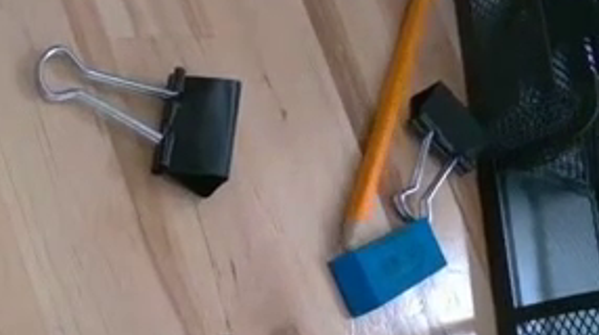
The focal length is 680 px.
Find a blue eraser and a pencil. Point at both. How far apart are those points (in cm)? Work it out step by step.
Blue eraser: at (386, 266), depth ≈ 22.2 cm
Pencil: at (394, 88), depth ≈ 25.8 cm
Difference across the image ≈ 6.7 cm
Depth difference = 25.8 - 22.2 = 3.6 cm
Total distance = sqrt(difference across the image^2 + depth difference^2) = sqrt(6.7^2 + 3.6^2) = 7.6 cm
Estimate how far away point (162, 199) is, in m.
0.19
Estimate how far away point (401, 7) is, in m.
0.28
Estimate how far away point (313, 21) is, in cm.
24.7
